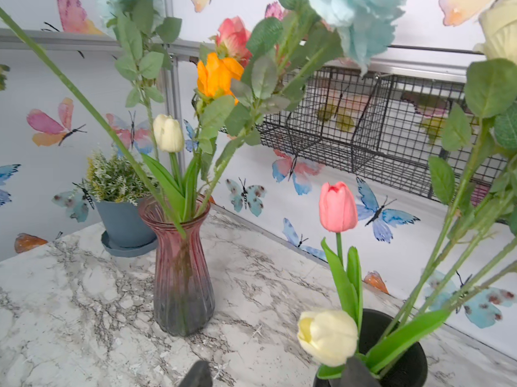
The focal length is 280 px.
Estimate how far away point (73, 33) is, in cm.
58.5
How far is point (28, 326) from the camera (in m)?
0.471
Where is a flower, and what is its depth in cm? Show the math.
Location: (327, 327)
Edge pixels: (327, 309), (327, 365)
Span in pixels = 365 - 309 = 56 px
Real span ~ 3.3 cm
Distance from the camera = focal length * real span / span in pixels = 280 * 3.3 / 56 = 16.5 cm
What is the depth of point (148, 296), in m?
0.545
